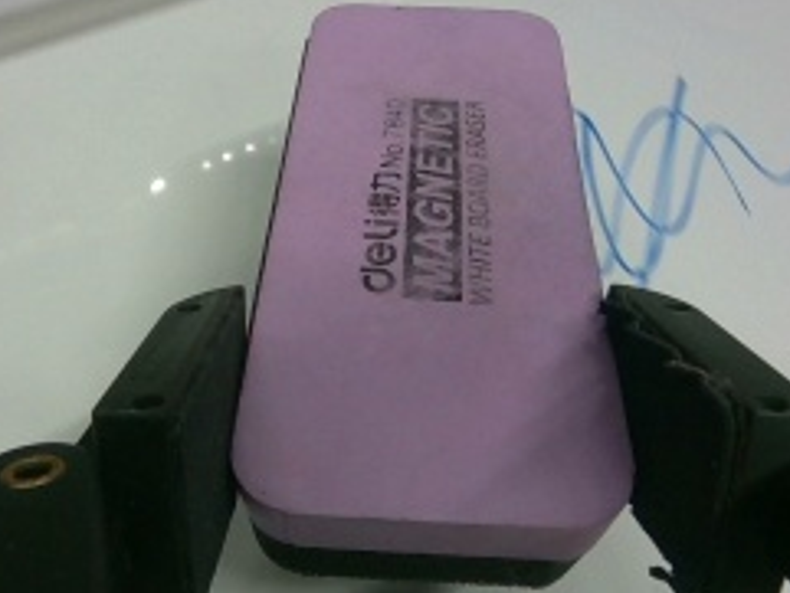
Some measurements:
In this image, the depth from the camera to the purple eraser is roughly 8 centimetres.
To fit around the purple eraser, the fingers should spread 5 centimetres.
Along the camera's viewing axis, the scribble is 19 centimetres out.
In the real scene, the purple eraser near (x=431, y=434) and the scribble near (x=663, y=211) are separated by 13 centimetres, point to point.
